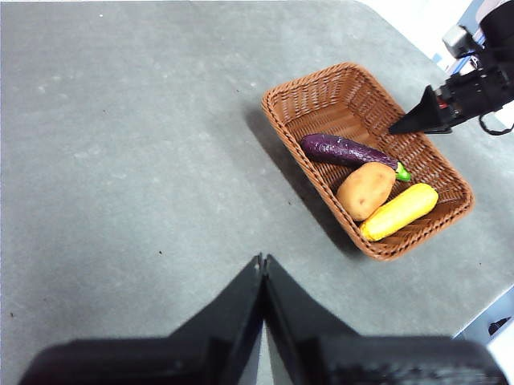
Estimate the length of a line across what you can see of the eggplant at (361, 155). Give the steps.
Actual size: about 16.2 cm
Edges: (301, 142), (403, 165)
Apparent size = sqrt((403 - 301)^2 + (165 - 142)^2) = 105 px
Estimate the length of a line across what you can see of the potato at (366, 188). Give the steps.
Actual size: about 5.7 cm
Edges: (351, 173), (381, 203)
Apparent size = sqrt((381 - 351)^2 + (203 - 173)^2) = 42 px
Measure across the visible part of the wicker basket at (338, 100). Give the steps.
Actual size: about 29.6 cm
Edges: (313, 74), (427, 238)
Apparent size = sqrt((427 - 313)^2 + (238 - 74)^2) = 200 px
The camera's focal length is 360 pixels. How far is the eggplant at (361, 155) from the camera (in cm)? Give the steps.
Depth = focal length * actual size / apparent size = 360 * 16.2 / 105 = 55.5 cm
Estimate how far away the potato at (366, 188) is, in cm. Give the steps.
Depth = focal length * actual size / apparent size = 360 * 5.7 / 42 = 48.9 cm
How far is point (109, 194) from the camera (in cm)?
43.9
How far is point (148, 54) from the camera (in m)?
0.625
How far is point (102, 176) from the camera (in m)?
0.452
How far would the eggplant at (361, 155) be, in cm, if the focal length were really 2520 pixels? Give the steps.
Depth = focal length * actual size / apparent size = 2520 * 16.2 / 105 = 388.8 cm
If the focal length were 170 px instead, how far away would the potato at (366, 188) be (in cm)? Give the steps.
Depth = focal length * actual size / apparent size = 170 * 5.7 / 42 = 23.1 cm
